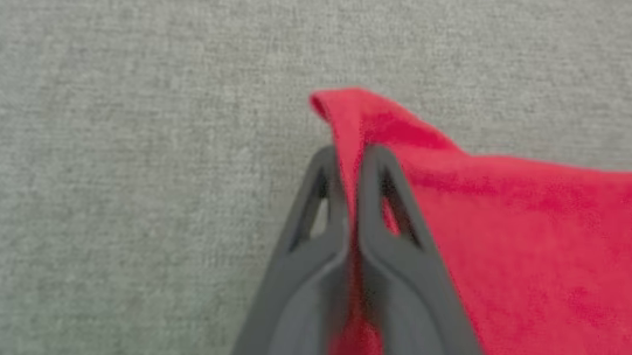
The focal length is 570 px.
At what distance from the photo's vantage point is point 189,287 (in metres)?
0.113

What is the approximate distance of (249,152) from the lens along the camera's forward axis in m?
0.128

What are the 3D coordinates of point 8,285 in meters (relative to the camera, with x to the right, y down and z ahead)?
(-0.057, 0.020, 0.111)

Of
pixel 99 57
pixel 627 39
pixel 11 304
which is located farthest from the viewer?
pixel 627 39

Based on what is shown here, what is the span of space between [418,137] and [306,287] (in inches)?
2.24

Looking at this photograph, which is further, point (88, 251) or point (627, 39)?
point (627, 39)

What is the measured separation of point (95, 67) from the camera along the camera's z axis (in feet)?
0.443

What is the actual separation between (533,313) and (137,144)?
0.294 feet

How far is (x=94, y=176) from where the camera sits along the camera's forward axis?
4.79 inches

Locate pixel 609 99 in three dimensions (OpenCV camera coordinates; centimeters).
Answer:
(7.8, -2.1, 14.7)

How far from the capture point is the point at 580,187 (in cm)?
12.7

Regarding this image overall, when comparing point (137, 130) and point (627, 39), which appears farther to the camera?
point (627, 39)

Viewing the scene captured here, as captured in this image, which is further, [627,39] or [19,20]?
[627,39]

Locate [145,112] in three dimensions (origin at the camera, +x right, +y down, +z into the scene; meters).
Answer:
(-0.039, -0.015, 0.130)

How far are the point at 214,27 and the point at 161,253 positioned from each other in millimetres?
61

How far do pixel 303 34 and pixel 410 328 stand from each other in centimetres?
9.5

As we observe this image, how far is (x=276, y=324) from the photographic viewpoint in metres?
0.071

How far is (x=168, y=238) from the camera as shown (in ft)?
0.385

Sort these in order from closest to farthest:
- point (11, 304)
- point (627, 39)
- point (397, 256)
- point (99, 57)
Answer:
point (397, 256) < point (11, 304) < point (99, 57) < point (627, 39)

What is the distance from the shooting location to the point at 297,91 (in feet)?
0.451

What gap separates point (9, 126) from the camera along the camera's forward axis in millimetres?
126

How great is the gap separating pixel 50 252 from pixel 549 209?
104 mm
